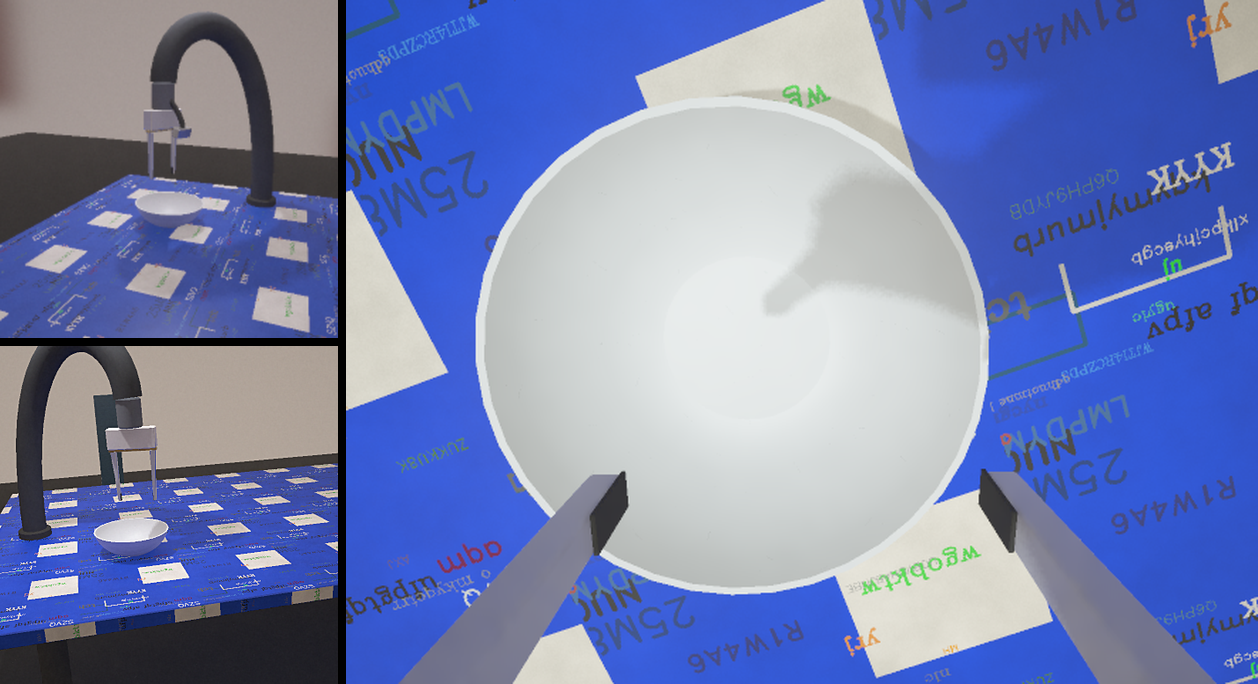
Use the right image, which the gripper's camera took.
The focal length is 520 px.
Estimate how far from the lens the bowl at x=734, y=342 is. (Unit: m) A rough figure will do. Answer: 0.24 meters, roughly.
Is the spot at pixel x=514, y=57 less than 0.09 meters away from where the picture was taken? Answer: nope
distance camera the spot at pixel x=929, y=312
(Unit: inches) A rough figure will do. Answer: About 8 inches from the camera.
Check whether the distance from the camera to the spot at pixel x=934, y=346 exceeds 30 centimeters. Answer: nope
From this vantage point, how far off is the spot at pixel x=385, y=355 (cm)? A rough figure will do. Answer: That's 24 centimeters.
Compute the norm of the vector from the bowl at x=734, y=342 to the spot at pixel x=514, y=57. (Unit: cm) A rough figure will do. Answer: About 15 centimeters.
